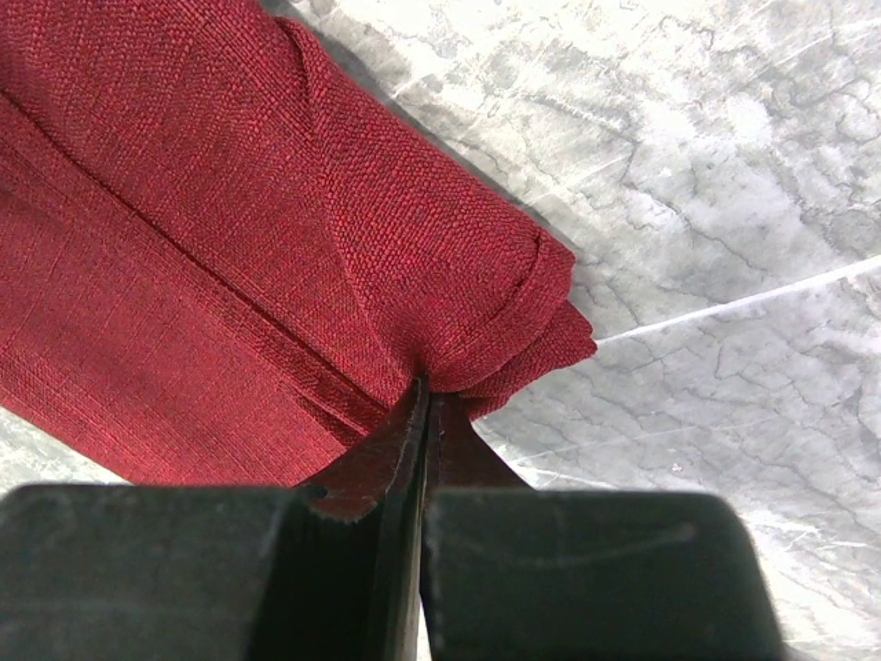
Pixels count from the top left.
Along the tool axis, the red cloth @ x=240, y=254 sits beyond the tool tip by 0.021 m.
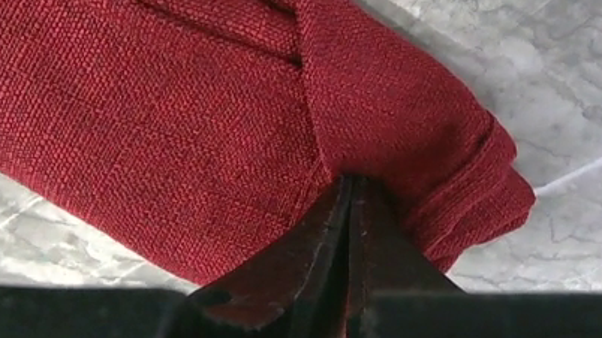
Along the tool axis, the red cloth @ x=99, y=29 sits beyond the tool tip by 0.008 m.
